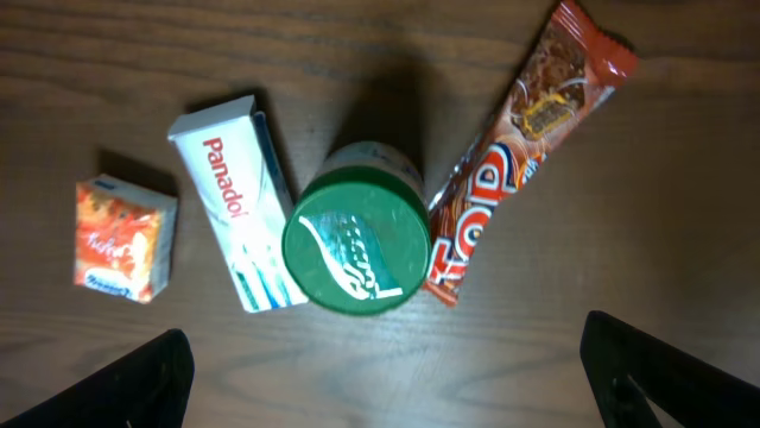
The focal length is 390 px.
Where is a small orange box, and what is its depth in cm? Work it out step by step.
Pixel: (122, 240)
Edge pixels: (116, 294), (128, 182)
Apparent size = sqrt((128 - 116)^2 + (294 - 182)^2) = 113 px
Actual size ≈ 7.3 cm
Distance from the camera = focal length * actual size / apparent size = 390 * 7.3 / 113 = 25.2 cm
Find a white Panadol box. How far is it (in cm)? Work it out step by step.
Pixel: (234, 202)
Edge pixels: (210, 107), (273, 309)
Apparent size = sqrt((273 - 210)^2 + (309 - 107)^2) = 212 px
Actual size ≈ 13.2 cm
Distance from the camera = focal length * actual size / apparent size = 390 * 13.2 / 212 = 24.3 cm
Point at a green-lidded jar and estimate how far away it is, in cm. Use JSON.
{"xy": [356, 245], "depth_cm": 16.2}
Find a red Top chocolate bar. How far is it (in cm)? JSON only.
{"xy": [524, 150], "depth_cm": 20.3}
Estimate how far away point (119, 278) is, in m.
0.243
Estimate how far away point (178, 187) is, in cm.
25.1
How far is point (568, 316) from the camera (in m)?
0.270
